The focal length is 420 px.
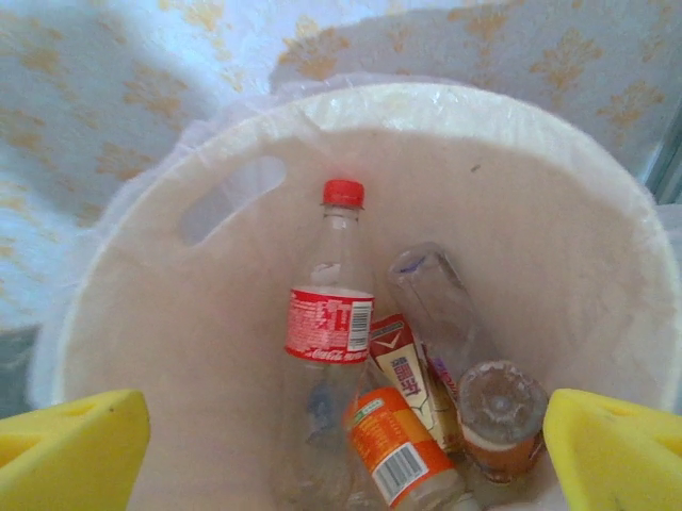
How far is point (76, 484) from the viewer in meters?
0.070

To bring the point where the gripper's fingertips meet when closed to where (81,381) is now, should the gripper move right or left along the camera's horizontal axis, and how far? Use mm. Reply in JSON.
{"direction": "left", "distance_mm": 114}

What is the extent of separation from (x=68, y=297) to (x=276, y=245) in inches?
5.80

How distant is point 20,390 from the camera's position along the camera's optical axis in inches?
21.50

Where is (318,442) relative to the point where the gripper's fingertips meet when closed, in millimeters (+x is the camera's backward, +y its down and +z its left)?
(-209, 104, 20)

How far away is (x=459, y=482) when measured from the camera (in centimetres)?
28.0

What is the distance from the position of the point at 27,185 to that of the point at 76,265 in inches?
11.88

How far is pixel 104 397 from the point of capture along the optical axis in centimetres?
8.4

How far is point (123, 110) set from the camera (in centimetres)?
37.2

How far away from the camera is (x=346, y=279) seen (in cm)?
29.4

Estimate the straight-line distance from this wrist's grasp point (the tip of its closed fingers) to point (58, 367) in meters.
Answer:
0.148

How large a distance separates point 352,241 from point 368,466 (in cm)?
16.4

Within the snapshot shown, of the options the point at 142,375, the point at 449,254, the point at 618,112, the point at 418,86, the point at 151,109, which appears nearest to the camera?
the point at 142,375

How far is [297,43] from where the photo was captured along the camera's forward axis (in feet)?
1.107

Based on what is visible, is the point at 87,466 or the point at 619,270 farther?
the point at 619,270

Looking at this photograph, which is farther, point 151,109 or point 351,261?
point 151,109

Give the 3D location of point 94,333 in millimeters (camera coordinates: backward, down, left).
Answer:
(-197, 39, 120)

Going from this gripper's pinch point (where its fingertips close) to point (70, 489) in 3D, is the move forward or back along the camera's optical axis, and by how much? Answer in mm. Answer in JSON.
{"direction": "back", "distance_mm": 24}

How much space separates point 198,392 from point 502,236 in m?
0.228

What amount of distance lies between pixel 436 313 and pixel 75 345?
0.844 feet

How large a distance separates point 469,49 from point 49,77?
0.354 metres

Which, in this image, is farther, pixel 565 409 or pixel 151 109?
pixel 151 109

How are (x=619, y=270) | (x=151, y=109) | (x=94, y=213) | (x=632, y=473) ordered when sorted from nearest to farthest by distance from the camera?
(x=632, y=473), (x=619, y=270), (x=151, y=109), (x=94, y=213)

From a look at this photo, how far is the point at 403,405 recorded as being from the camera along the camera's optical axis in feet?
1.065

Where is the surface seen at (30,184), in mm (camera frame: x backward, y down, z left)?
(-428, -70, 327)

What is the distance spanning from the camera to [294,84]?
36.4 centimetres

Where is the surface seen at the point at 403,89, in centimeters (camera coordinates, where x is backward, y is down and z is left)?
(-25.5, -10.0, -3.6)
